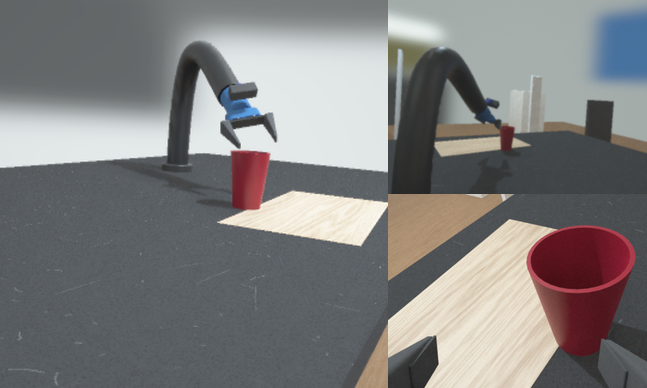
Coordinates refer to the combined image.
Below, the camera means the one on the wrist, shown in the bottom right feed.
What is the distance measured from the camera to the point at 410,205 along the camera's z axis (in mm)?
2505

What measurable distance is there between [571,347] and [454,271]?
0.218 meters

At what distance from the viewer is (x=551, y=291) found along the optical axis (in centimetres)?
14.1

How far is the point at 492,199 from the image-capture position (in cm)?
216.7

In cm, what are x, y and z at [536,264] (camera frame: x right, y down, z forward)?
(1.5, -2.1, 17.5)

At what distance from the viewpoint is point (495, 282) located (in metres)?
0.305

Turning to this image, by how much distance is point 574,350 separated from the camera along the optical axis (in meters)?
0.202

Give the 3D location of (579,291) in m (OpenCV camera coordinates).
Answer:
(0.036, 0.000, 0.132)

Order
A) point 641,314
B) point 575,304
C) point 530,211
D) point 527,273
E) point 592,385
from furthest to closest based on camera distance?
point 530,211 → point 527,273 → point 641,314 → point 592,385 → point 575,304

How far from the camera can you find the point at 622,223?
0.335m

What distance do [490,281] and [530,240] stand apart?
0.100 metres

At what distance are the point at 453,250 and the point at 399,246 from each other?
179.0 cm

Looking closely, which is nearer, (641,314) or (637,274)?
(641,314)

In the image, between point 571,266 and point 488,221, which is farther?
point 488,221

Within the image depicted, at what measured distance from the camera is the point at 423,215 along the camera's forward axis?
2242mm

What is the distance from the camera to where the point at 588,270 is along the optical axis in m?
0.198

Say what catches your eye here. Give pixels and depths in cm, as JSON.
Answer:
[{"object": "cup", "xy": [579, 270], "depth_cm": 20.2}]

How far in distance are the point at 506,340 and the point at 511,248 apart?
0.540 feet
